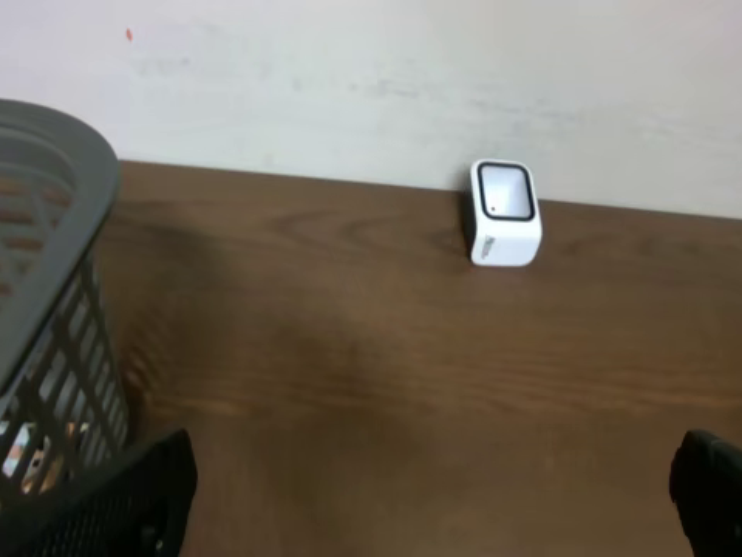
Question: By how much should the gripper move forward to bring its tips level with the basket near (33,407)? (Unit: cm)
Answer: 10.8 centimetres

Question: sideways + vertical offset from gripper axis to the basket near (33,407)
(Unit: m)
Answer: Left 0.183 metres / down 0.081 metres

